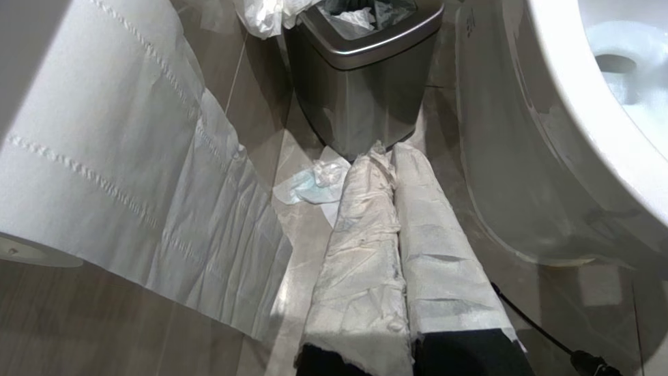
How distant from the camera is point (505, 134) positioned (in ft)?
2.058

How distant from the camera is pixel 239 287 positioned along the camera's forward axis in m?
0.314

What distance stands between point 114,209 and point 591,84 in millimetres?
376

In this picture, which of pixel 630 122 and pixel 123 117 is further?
pixel 630 122

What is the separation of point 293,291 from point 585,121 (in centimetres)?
51.1

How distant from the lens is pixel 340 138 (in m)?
0.740

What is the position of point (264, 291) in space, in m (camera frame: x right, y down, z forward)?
(-0.060, 0.088, 0.381)

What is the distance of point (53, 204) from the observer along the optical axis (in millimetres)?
131

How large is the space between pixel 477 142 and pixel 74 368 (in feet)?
2.103

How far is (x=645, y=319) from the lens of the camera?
0.678m

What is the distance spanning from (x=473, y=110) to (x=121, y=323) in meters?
0.628

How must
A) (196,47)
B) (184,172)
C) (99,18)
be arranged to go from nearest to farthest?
(99,18) < (184,172) < (196,47)

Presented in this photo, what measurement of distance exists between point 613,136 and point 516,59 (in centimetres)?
14.7

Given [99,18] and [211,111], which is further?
[211,111]

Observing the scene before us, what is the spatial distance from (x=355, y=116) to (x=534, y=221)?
1.035 feet

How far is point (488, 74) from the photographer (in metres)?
0.703

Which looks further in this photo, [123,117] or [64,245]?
[123,117]

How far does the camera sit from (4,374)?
0.801 feet

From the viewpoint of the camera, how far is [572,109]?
35.9cm

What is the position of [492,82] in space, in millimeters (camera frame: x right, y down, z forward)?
(245, -164, 678)

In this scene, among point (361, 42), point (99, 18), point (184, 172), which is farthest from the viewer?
point (361, 42)

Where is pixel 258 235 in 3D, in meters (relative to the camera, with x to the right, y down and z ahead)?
(-0.058, 0.035, 0.338)

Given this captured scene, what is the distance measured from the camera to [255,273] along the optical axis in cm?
34.9
